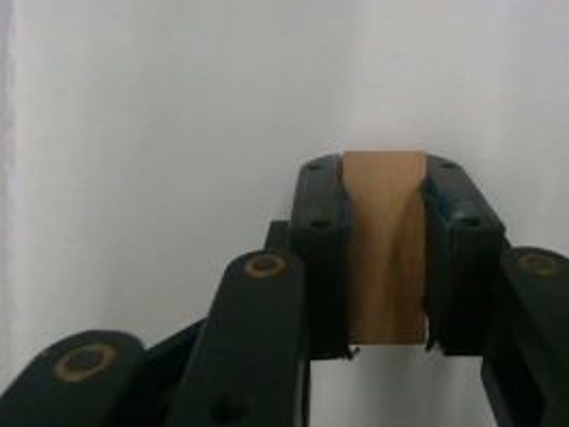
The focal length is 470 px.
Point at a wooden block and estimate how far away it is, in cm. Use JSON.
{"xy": [384, 244], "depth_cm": 9.0}
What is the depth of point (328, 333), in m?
0.075
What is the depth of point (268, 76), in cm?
10.5
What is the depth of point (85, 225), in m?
0.108
